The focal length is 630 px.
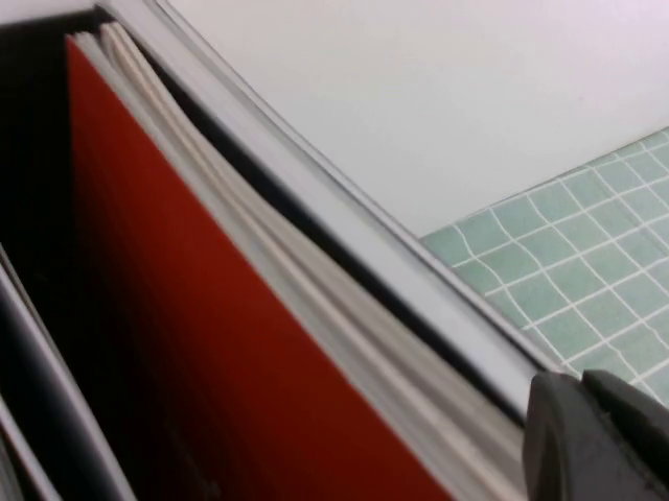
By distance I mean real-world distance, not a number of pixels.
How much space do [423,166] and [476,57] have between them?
99 millimetres

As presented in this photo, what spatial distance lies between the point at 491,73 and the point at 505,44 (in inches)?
0.92

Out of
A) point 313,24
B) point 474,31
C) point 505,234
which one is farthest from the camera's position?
point 505,234

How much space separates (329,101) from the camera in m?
0.403

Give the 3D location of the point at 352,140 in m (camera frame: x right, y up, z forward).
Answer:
(0.012, 0.082, 0.445)

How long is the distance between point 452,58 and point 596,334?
0.302 meters

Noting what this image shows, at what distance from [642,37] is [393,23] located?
1.101 ft

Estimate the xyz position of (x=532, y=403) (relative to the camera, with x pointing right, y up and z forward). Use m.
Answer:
(0.035, -0.026, 0.114)

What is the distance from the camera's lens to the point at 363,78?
1.332 ft

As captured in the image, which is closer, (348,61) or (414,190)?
(348,61)

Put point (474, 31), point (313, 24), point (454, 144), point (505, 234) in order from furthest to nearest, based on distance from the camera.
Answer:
point (505, 234) → point (454, 144) → point (474, 31) → point (313, 24)

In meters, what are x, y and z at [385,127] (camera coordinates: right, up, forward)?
(0.036, 0.093, 0.457)

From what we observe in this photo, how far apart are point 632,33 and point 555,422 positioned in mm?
588

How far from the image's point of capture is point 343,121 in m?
0.425

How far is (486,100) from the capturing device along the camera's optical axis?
0.514m

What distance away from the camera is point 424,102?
0.463m

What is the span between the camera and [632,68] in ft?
2.092

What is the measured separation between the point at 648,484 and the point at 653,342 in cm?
58.3

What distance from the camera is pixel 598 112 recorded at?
0.664 meters

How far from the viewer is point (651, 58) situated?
0.649m

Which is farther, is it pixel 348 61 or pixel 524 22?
pixel 524 22

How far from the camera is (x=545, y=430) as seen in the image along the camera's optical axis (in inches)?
4.10
